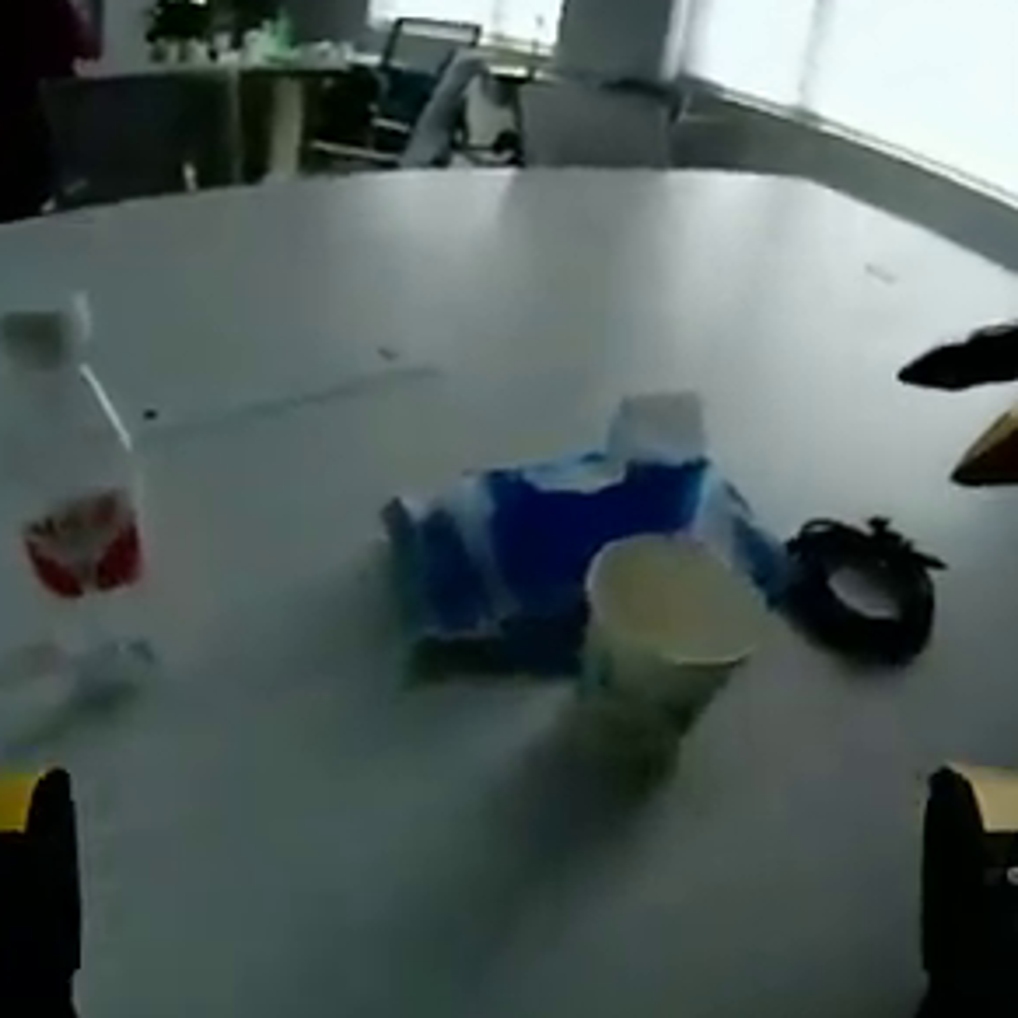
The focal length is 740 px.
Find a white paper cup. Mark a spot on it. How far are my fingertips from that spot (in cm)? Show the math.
Where the fingertips would meet: at (528, 711), depth ≈ 12.4 cm
White paper cup: at (676, 617), depth ≈ 29.8 cm
Forward = object depth − fingertip depth = 29.8 − 12.4 = 17.4 cm
Right of the fingertips ≈ 5.8 cm
Down from the fingertips ≈ 2.9 cm
Distance = √(forward² + right² + down²) = √(17.4² + 5.8² + 2.9²) = 18.6 cm
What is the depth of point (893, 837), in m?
0.265
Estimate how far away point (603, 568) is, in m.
0.297
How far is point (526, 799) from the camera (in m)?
0.279
